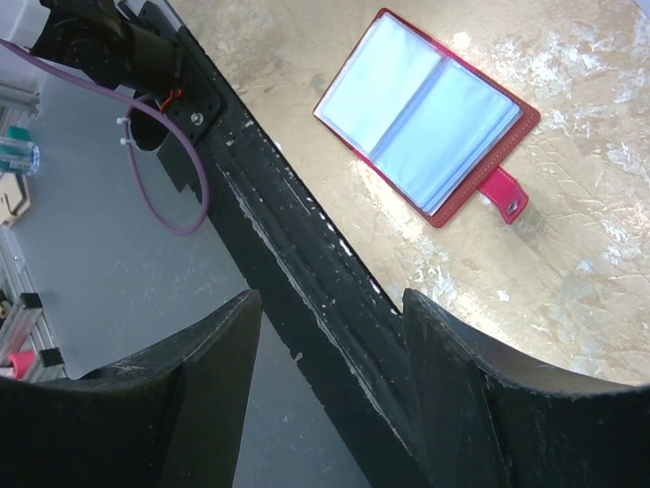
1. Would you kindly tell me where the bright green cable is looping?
The cable is purple, not green.
2. In order to align with the black rail at (x=284, y=255), should the arm translate left or right?
left
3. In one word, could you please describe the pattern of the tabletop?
Mottled
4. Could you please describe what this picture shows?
An open red card holder with clear plastic sleeves lies on a tan, blotchy surface beside a black rail, with a purple cable at the upper left and two dark gripper fingers in the foreground.
